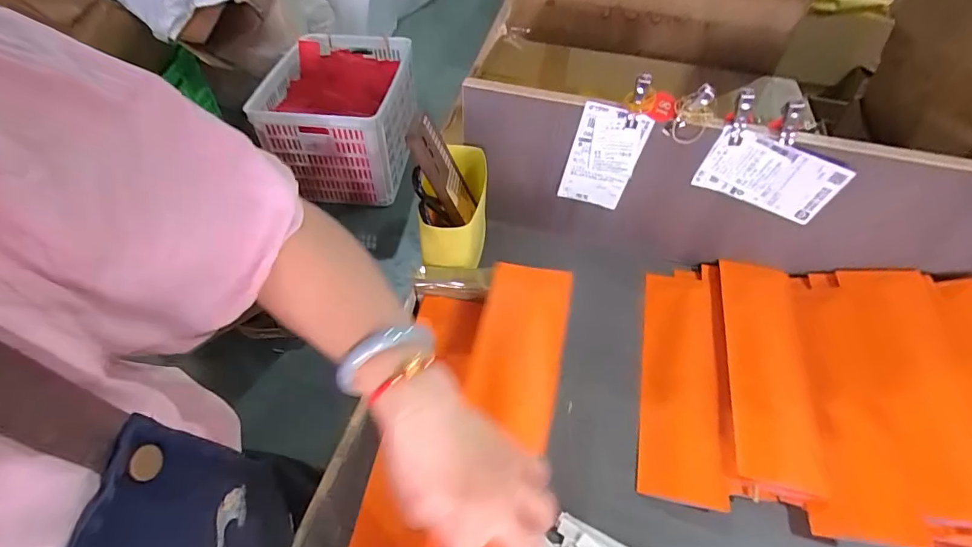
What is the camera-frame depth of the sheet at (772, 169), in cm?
48.7
